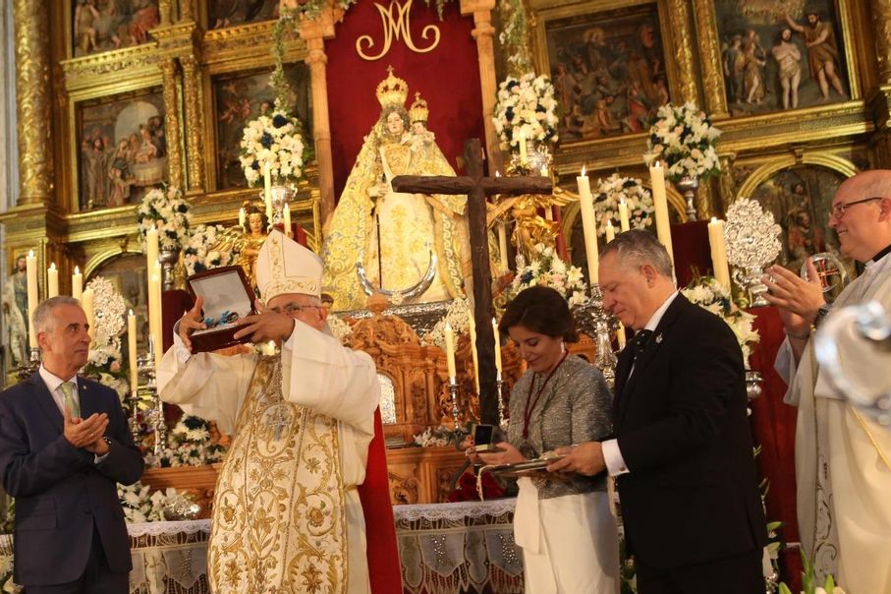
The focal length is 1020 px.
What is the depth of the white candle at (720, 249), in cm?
476.6
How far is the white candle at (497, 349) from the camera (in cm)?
512.5
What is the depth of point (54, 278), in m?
7.791
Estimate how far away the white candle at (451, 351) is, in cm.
473.8
